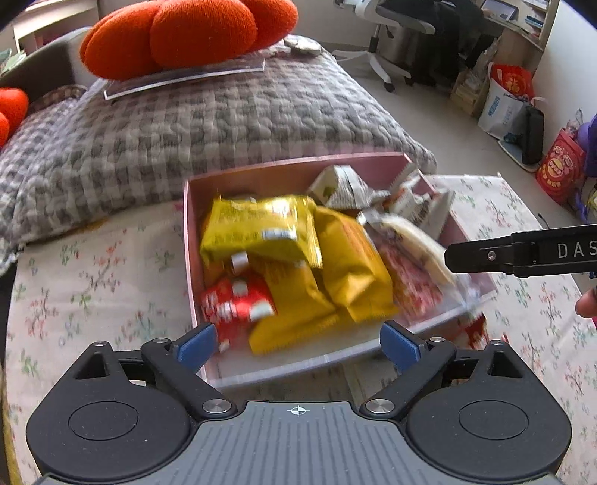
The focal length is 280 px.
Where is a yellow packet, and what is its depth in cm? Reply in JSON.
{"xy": [274, 228], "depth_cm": 19.1}
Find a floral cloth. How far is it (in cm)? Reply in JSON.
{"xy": [112, 282], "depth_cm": 22.8}
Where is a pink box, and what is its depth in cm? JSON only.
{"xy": [233, 368], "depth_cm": 19.9}
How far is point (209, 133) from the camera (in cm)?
27.2
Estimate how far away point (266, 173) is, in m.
0.274
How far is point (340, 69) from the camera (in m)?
0.439
